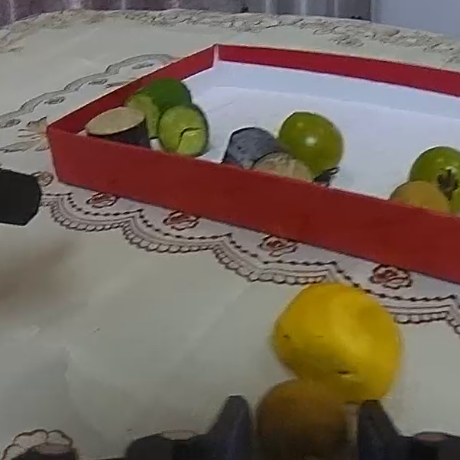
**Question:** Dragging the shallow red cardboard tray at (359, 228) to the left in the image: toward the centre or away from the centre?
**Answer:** toward the centre

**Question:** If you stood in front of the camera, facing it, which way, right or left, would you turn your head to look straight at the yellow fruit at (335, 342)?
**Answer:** left

